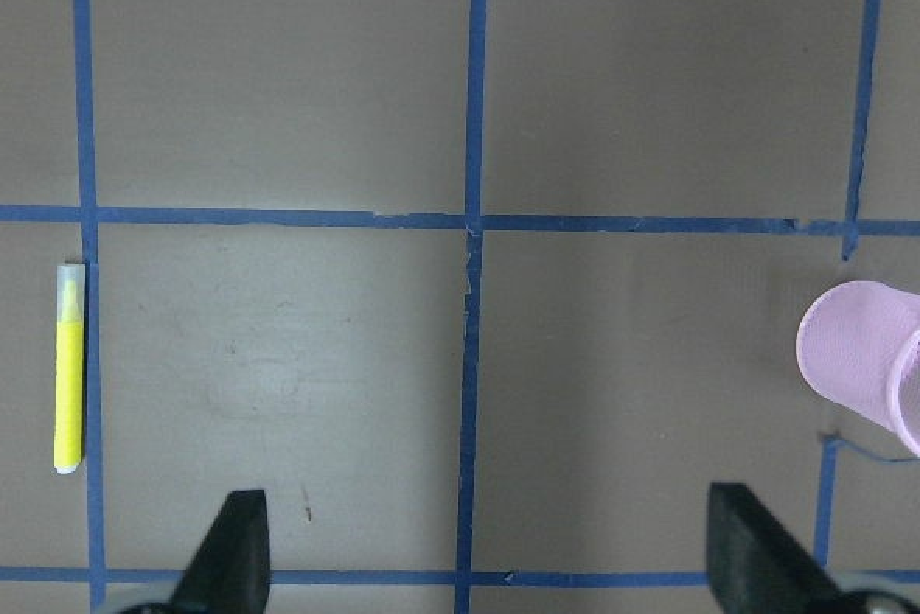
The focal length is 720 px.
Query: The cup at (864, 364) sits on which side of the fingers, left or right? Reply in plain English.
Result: right
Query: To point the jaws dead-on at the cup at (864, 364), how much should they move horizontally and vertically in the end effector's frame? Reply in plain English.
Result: It's 227 millimeters right and 36 millimeters down in the gripper's frame.
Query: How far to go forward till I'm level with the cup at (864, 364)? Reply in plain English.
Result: 236 millimeters forward.
